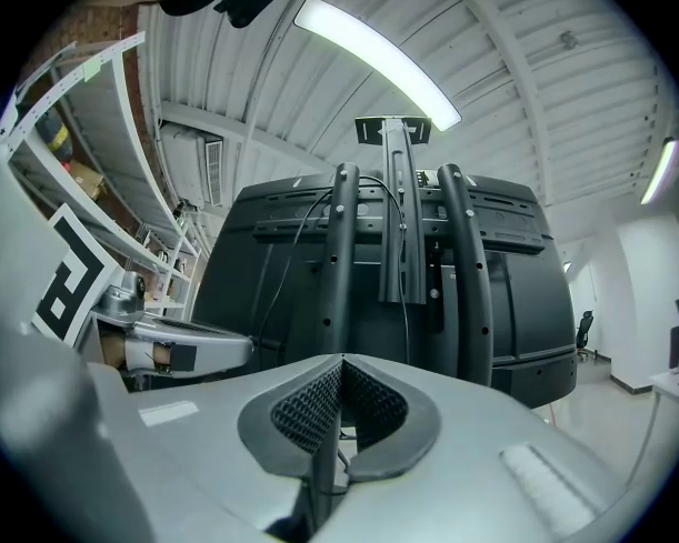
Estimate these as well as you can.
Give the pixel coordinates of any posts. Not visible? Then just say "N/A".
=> column 342, row 259
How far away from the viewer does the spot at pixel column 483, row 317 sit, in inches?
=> 7.0 in
